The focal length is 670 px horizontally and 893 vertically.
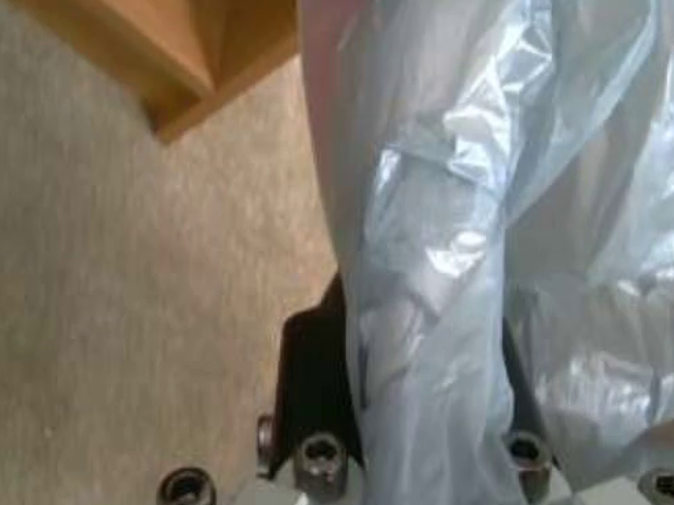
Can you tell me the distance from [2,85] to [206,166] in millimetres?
152

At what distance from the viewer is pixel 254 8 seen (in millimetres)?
420

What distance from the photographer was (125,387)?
1.392 feet

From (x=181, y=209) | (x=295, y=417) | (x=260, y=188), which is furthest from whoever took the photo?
(x=260, y=188)

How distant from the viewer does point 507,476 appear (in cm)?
9.8

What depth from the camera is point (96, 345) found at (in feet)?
1.354

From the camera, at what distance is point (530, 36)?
122 mm

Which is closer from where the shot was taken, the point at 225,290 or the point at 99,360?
the point at 99,360

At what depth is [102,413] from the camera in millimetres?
409

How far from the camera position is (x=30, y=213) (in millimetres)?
395

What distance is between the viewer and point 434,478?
0.318 ft

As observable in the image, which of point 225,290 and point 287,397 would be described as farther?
point 225,290

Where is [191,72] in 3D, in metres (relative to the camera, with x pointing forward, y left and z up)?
(0.413, 0.090, 0.083)

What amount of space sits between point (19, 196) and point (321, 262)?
10.51 inches

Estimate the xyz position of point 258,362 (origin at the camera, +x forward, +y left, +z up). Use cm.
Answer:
(51.5, 6.1, -6.4)

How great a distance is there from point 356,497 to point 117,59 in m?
0.379

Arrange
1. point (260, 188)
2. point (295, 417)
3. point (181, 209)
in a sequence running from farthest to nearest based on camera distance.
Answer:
point (260, 188) → point (181, 209) → point (295, 417)

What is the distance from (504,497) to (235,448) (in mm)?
407

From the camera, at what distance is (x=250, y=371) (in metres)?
0.506

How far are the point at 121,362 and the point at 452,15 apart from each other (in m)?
0.356

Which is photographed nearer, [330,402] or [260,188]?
[330,402]

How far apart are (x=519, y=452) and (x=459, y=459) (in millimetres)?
13

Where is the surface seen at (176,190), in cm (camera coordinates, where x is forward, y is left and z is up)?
(47.8, 11.5, 3.3)
